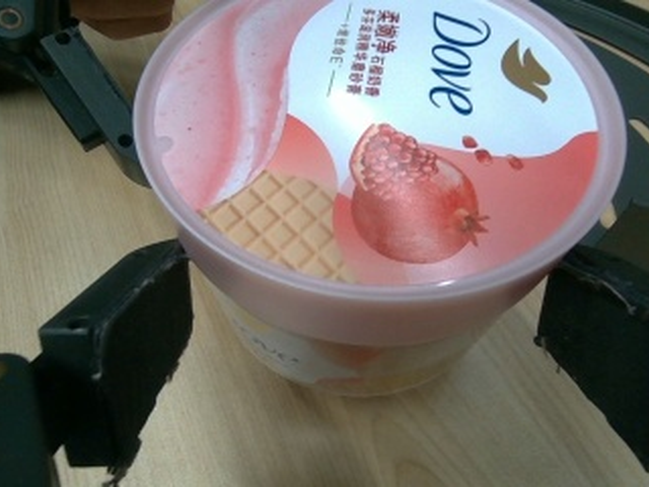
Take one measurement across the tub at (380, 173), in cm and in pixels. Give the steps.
Real size ≈ 7.1 cm
Edge pixels: (159, 197), (611, 197)
Apparent size = 611 − 159 = 452 px
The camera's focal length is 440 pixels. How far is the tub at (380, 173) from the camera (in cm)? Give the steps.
Depth = focal length × real size / apparent size = 440 × 7.1 / 452 = 6.9 cm
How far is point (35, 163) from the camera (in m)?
0.216
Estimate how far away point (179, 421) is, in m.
0.147
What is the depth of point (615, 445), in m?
0.141
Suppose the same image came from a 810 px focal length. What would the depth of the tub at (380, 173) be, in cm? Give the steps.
Depth = focal length × real size / apparent size = 810 × 7.1 / 452 = 12.7 cm
